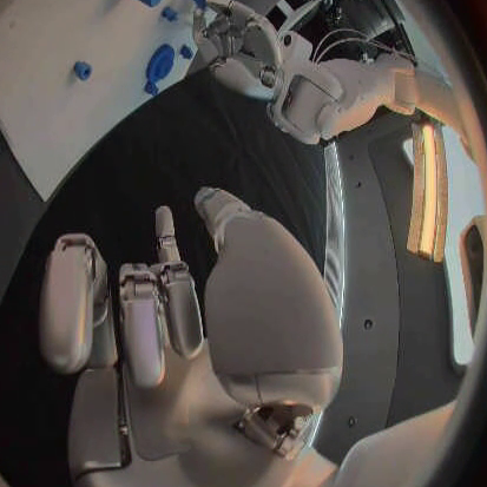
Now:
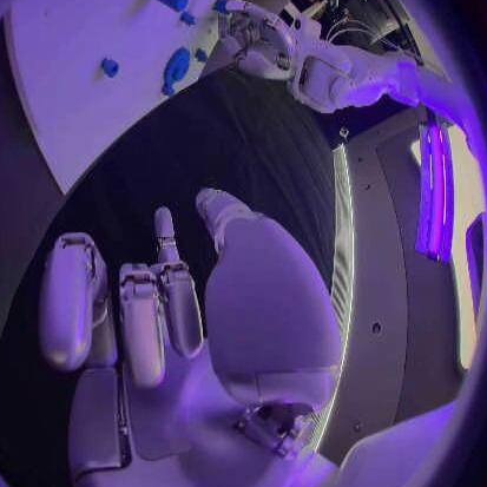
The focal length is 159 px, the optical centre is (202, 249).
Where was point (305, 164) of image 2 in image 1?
[297, 162]
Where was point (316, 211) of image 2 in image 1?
[307, 209]
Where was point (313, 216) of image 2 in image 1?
[303, 214]
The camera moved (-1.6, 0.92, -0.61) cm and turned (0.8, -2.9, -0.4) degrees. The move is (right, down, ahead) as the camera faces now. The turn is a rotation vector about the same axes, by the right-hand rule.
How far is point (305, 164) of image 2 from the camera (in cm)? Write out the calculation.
Match in image 1: (297, 162)
Lens distortion: too large to triangulate
Depth ≈ 139.4 cm
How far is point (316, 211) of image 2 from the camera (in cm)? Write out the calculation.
Match in image 1: (307, 209)
Lens distortion: too large to triangulate
Depth ≈ 140.5 cm
